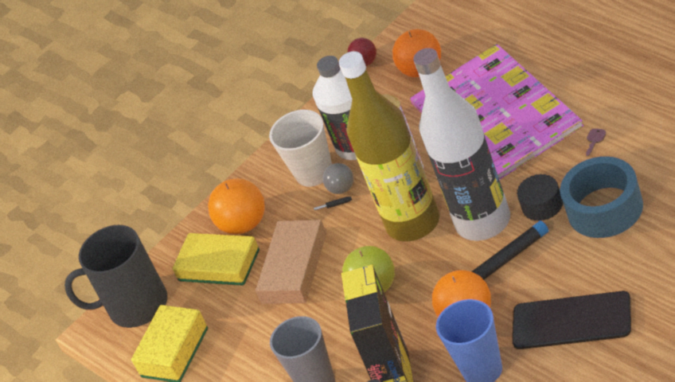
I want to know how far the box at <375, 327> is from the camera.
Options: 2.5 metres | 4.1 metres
2.5 metres
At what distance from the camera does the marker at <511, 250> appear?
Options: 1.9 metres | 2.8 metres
2.8 metres
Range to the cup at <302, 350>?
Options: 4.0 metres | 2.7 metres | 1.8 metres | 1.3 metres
2.7 metres
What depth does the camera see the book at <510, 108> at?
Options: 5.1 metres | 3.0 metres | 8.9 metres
3.0 metres
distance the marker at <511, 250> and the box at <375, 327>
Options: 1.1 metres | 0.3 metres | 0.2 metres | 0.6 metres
0.3 metres
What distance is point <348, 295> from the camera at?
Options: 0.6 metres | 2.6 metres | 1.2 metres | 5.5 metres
2.6 metres
